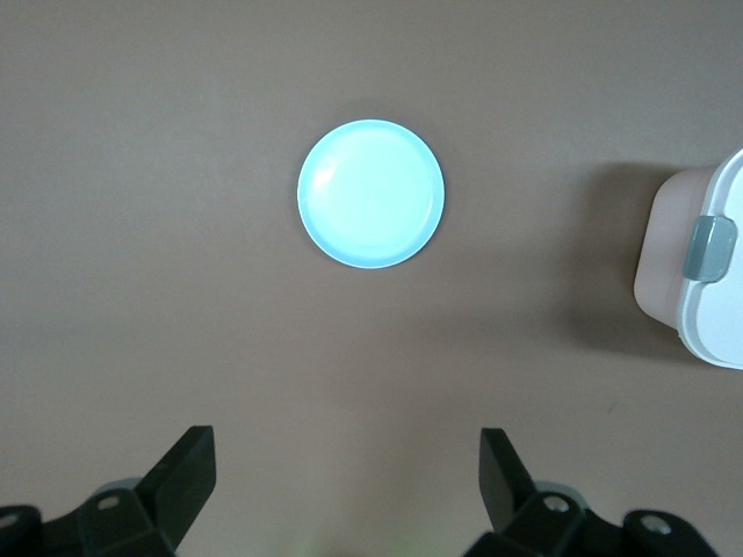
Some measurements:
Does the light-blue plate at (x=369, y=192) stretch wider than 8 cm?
Yep.
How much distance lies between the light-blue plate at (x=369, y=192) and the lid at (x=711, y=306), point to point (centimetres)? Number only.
39.8
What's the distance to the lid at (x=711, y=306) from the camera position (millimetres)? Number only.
454
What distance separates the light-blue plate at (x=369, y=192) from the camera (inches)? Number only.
22.9
